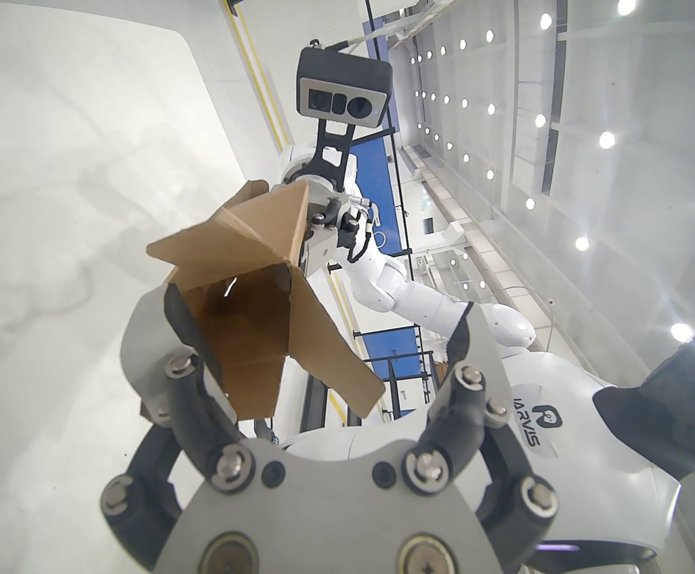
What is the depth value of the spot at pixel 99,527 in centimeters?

21.1 centimeters

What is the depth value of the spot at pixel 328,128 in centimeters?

24.4 centimeters

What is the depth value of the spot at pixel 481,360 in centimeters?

9.0 centimeters

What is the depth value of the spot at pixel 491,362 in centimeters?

9.0 centimeters

